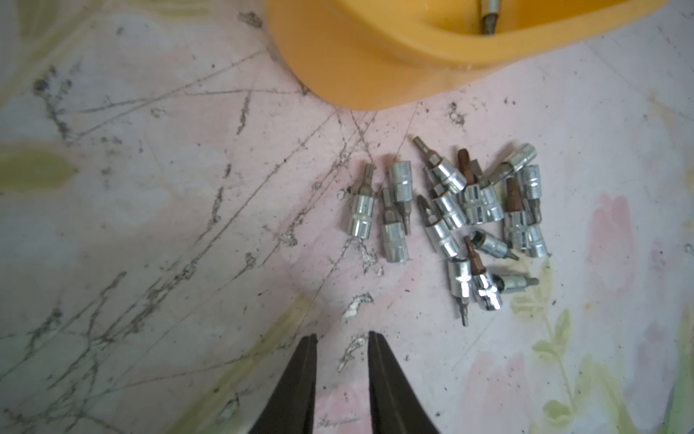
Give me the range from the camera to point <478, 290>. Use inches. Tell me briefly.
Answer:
Point <478, 290> has a depth from the camera of 5.2 inches.
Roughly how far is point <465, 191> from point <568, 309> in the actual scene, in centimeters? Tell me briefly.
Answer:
The actual distance between point <465, 191> and point <568, 309> is close to 11.4 centimeters.
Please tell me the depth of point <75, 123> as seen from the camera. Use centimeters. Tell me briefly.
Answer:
Point <75, 123> is at a depth of 8.7 centimeters.
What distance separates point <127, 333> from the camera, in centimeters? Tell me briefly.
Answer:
Relative to the camera, point <127, 333> sits at a depth of 9.1 centimeters.
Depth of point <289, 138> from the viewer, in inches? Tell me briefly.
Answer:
The range from the camera to point <289, 138> is 4.3 inches.
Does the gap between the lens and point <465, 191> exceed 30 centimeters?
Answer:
no
